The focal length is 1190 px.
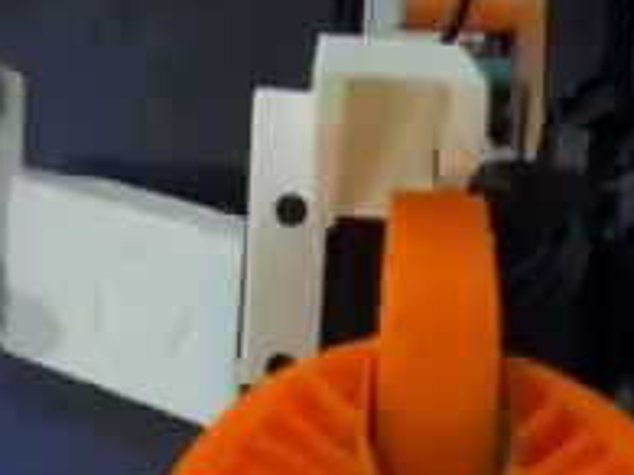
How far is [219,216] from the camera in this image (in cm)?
33.0

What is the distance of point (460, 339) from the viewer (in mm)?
147

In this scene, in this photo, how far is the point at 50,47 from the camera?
2449mm

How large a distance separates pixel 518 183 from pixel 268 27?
6.798 ft

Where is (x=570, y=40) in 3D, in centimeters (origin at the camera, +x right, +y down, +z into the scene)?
(20.4, -15.8, 95.0)

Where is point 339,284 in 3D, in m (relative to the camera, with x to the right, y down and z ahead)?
(0.006, 0.011, 0.284)

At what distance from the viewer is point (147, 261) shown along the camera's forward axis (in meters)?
0.329

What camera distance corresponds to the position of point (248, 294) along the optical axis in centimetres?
29.5

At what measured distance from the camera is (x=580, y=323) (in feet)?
1.334

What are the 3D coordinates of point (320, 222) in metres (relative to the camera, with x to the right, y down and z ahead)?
(0.001, -0.003, 0.277)

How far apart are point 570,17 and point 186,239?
697mm

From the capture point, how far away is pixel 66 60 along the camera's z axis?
2.440m

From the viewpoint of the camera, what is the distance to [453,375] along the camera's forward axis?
145mm

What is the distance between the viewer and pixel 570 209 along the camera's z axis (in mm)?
400
